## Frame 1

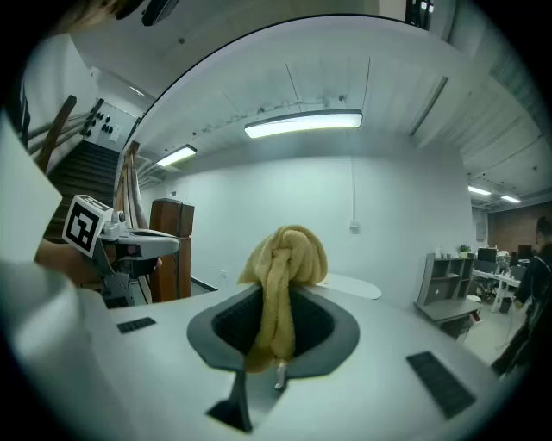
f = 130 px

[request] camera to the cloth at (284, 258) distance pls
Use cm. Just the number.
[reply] 10
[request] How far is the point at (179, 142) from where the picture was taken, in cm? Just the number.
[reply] 187
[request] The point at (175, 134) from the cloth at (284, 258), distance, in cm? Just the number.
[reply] 273
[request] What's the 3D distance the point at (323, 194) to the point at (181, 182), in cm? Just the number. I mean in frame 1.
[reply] 312
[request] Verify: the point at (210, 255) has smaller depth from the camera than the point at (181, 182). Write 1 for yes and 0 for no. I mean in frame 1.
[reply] 1
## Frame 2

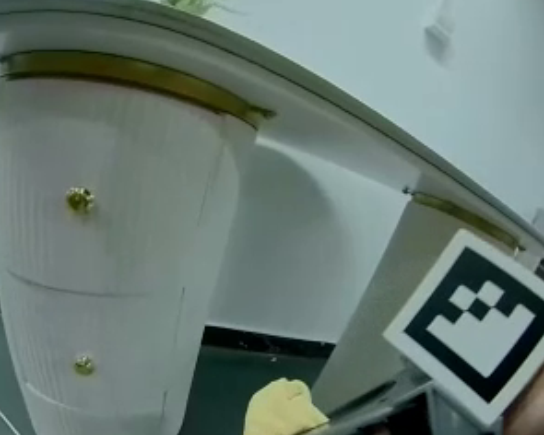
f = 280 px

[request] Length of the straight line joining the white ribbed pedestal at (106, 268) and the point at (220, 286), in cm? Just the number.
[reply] 65
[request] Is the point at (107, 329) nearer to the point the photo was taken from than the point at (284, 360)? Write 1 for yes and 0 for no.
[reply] 1
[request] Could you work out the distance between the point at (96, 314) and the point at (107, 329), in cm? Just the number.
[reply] 3
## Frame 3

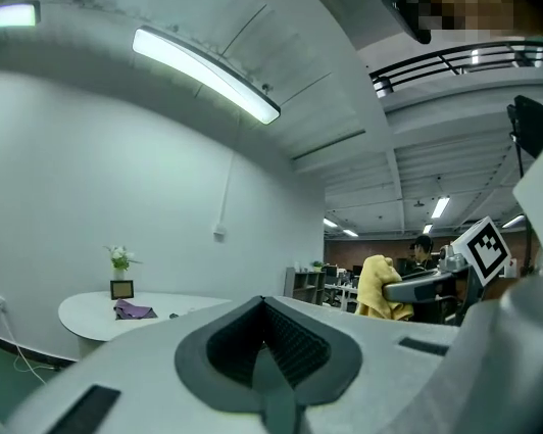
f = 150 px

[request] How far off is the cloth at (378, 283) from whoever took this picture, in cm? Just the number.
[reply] 19
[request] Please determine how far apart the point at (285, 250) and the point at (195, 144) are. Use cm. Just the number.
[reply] 155
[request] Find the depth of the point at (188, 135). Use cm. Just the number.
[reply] 118
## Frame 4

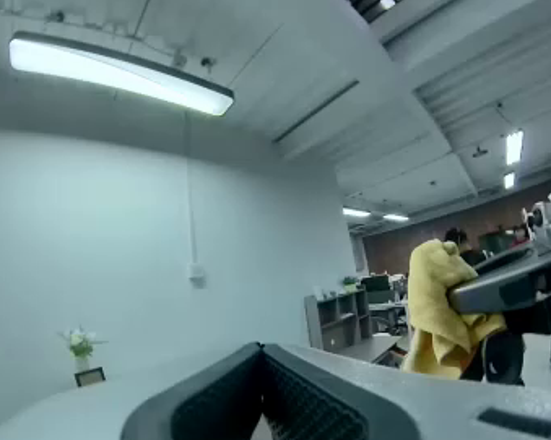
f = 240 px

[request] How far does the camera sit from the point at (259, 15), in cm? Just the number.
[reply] 113
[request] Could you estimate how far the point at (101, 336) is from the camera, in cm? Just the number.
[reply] 107
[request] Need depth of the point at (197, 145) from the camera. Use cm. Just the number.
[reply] 181
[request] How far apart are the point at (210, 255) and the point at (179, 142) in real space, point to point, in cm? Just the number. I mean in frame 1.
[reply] 216
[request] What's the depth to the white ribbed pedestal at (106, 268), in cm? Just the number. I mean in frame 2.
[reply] 28
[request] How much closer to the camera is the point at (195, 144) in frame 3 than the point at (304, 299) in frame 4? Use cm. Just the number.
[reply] 89
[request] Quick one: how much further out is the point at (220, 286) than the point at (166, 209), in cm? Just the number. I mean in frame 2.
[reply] 60
